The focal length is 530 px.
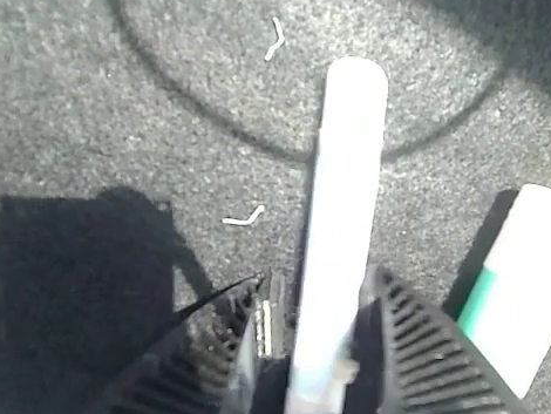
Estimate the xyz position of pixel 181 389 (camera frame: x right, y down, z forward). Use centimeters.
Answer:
(-1.6, 3.1, 9.2)

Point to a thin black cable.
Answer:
(172, 93)

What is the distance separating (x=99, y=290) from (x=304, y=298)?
0.152 feet

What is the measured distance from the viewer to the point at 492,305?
12.1 centimetres

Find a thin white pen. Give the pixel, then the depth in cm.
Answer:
(342, 175), 11.9 cm

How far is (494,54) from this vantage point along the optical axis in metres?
0.119

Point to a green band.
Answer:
(478, 301)

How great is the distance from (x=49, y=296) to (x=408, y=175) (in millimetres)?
86

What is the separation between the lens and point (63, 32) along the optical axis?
0.371ft

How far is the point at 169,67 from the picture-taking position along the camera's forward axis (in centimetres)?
11.5

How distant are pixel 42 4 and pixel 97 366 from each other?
8.0cm

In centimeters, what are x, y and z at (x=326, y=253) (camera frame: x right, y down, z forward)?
(1.1, 1.0, 11.8)

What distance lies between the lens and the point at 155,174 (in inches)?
4.67

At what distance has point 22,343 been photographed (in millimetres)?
124

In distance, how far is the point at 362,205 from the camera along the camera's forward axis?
0.120m

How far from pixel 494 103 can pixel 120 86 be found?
8.4 centimetres

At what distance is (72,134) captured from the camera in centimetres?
11.7
